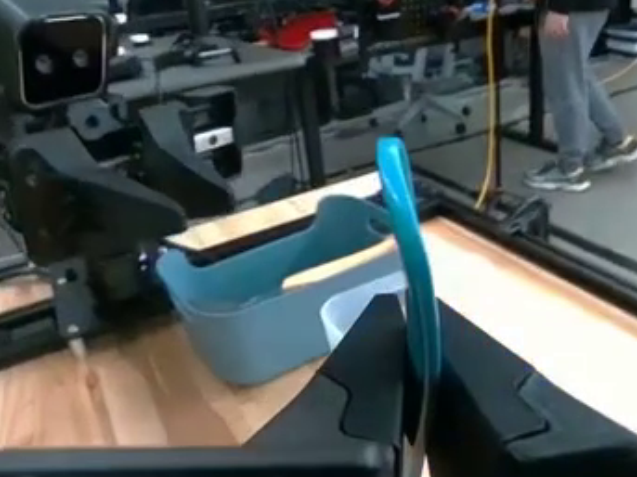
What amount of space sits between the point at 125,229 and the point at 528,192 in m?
2.735

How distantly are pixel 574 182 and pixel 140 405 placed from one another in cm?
267.2

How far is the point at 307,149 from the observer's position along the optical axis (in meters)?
2.732

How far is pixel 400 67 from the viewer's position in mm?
3485

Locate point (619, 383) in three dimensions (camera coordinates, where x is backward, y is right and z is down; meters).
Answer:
(-0.429, 0.220, 0.106)

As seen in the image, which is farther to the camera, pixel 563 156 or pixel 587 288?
pixel 563 156

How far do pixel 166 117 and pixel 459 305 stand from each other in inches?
13.39

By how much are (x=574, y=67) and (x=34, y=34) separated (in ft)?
8.758

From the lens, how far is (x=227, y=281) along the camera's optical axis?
1.867ft

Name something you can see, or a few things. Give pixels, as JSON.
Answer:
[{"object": "blue-handled fork", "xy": [415, 262]}]

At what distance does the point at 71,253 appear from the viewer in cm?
27.7

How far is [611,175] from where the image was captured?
2.832 meters

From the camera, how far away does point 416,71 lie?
3492 millimetres

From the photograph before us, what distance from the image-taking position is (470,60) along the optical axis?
142.01 inches

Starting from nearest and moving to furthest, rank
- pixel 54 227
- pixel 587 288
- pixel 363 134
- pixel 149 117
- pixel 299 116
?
pixel 54 227 < pixel 149 117 < pixel 587 288 < pixel 299 116 < pixel 363 134

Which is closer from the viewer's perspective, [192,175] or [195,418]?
[192,175]

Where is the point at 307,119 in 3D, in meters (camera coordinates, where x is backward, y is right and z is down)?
(-2.688, -0.045, -0.534)

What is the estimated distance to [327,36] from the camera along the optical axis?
2281 millimetres
